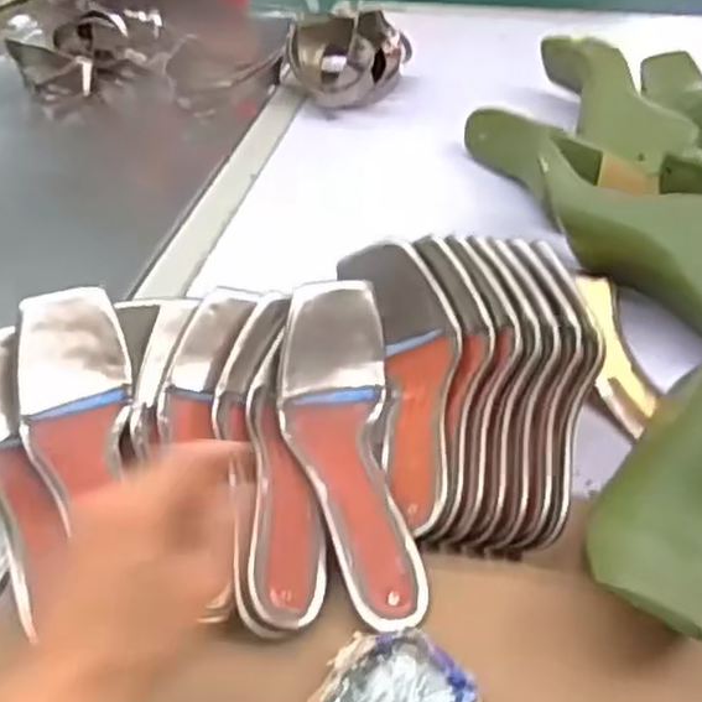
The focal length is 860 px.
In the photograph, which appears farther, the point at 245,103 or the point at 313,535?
the point at 245,103

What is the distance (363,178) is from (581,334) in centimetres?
36.9

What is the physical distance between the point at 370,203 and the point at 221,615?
0.489m

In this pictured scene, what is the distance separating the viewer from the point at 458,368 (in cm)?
58.4

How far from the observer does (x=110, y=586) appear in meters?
0.336

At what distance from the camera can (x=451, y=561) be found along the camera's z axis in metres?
0.519

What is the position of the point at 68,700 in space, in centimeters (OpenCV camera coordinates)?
(-10.3, 12.7, 31.1)

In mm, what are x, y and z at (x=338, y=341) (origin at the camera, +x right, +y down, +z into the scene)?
(-9, -7, 583)

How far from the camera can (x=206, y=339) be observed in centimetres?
59.4

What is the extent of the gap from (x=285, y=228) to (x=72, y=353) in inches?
11.56

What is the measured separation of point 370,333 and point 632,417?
0.618 feet

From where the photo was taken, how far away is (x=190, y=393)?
0.587m

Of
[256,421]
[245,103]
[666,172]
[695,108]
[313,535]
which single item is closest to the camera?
[313,535]

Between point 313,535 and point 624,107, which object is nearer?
point 313,535

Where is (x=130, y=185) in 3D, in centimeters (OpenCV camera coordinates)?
(-28.3, -21.3, 108.4)

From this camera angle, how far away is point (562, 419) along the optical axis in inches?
21.25

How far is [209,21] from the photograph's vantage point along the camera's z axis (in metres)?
1.475

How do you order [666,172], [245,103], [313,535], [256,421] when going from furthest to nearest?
[245,103] → [666,172] → [256,421] → [313,535]

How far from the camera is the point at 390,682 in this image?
0.451 metres

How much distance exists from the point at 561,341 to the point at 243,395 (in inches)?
8.61

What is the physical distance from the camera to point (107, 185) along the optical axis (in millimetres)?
1096

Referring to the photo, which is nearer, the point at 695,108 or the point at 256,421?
the point at 256,421

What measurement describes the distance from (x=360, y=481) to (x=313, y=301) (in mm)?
130
